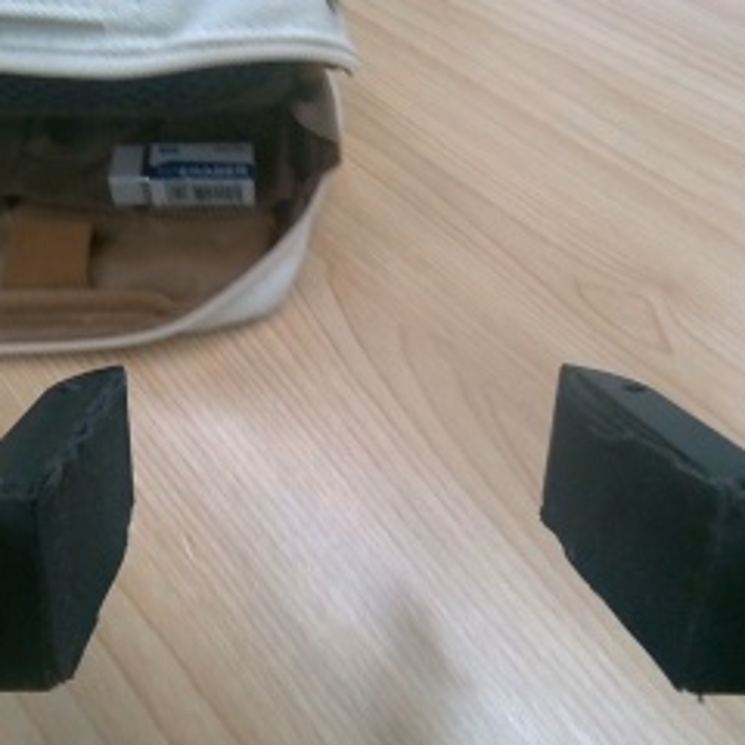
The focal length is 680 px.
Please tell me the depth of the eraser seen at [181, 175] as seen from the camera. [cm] Roughly 20.0 cm from the viewpoint.
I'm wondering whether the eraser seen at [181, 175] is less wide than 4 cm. yes
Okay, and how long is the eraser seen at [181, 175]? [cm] It's 4.2 cm long.
